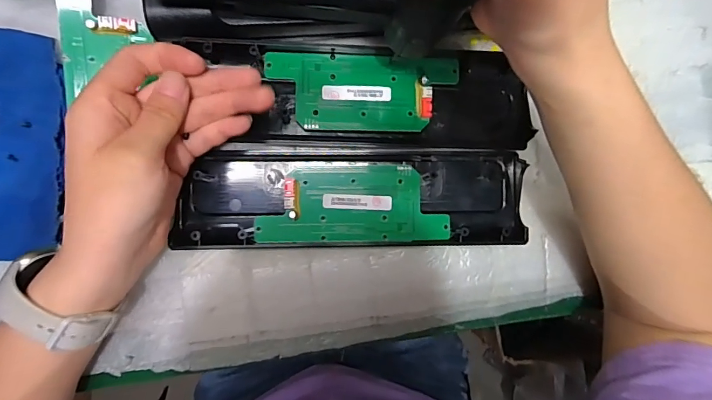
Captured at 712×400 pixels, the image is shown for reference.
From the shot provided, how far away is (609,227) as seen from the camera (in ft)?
0.766

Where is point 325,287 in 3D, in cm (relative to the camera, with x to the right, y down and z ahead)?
(-2.2, 6.4, 30.1)

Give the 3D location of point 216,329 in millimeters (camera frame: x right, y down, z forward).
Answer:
(-100, 93, 295)

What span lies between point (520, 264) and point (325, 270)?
150 mm

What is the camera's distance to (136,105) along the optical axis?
0.228 metres

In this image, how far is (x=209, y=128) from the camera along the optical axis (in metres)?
0.248

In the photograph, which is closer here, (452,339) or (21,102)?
(21,102)

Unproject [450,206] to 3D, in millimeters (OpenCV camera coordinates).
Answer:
(70, 5, 305)

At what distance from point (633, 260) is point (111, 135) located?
0.295 m

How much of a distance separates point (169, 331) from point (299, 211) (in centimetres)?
12.6

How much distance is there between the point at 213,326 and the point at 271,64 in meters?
0.191

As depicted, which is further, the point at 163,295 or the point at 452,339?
the point at 452,339

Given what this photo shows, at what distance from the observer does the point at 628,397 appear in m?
0.237

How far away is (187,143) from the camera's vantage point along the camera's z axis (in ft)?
0.821

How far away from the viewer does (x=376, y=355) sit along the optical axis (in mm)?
466

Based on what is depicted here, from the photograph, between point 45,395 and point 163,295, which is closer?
point 45,395

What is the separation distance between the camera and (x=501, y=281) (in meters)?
0.314

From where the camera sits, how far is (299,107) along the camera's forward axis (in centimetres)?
29.1

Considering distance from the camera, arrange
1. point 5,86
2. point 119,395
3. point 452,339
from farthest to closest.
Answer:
point 119,395 > point 452,339 > point 5,86

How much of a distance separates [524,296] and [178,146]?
0.270m

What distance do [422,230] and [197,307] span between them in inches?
6.69

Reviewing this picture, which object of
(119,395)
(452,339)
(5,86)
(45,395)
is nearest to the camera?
(45,395)

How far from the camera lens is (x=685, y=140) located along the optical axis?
1.090 feet
